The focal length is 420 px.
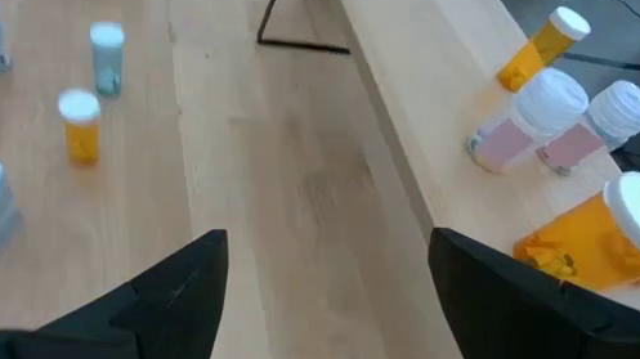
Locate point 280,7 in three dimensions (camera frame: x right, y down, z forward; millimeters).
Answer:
(-52, -223, 531)

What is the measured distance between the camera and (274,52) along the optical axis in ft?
1.58

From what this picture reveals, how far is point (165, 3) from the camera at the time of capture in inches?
17.94

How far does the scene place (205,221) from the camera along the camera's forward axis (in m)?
0.34

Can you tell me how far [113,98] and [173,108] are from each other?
5.3 centimetres

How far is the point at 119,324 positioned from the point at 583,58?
3456 millimetres

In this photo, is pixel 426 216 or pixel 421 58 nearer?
pixel 426 216

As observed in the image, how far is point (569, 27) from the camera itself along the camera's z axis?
29.7 centimetres

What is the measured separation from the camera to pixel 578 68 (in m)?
2.80

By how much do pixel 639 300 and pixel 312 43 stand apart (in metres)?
0.40

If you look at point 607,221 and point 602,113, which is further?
point 602,113

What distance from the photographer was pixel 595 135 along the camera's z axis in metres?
0.28

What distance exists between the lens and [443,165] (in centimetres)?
26.0

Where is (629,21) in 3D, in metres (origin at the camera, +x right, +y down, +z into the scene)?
(2.474, -1.277, 3.508)

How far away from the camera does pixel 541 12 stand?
300.0 centimetres

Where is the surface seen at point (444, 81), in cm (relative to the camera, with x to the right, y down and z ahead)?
(9.0, -7.1, 31.0)

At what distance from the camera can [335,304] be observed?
0.34 m

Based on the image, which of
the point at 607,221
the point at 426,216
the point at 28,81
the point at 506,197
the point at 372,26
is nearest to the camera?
the point at 607,221

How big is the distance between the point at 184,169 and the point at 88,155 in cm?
7.8

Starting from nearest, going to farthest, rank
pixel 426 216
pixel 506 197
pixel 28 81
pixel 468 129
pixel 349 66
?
pixel 426 216 → pixel 506 197 → pixel 468 129 → pixel 28 81 → pixel 349 66

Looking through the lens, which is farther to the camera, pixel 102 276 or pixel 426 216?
pixel 102 276

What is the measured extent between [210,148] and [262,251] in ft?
0.35

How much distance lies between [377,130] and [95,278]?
322 mm
